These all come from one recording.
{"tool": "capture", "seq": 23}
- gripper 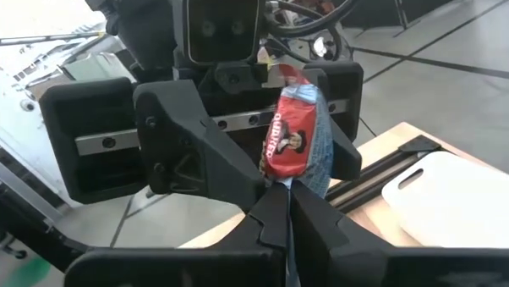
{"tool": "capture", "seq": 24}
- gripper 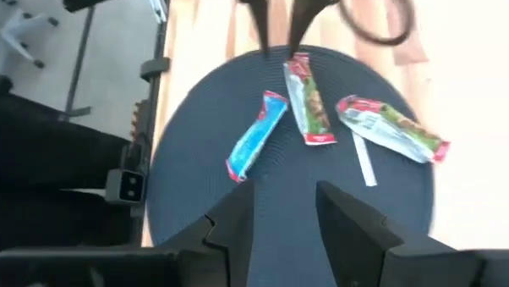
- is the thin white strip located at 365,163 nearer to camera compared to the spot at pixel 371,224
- No
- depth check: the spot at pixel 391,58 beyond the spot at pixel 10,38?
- No
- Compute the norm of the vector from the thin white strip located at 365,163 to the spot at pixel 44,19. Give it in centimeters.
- Roughly 281.0 centimetres.
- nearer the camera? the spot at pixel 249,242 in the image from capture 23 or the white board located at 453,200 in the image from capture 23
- The spot at pixel 249,242 in the image from capture 23, by the look of it.
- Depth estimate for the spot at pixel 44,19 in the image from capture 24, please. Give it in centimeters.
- 221.2 centimetres.
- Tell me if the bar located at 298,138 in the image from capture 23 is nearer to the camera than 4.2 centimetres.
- No
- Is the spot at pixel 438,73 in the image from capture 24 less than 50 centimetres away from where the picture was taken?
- Yes
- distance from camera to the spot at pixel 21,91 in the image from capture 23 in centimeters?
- About 355.7 centimetres from the camera.
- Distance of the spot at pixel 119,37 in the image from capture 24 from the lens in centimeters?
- About 191.6 centimetres from the camera.
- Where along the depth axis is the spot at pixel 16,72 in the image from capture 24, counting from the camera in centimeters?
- The spot at pixel 16,72 in the image from capture 24 sits about 224.9 centimetres away.
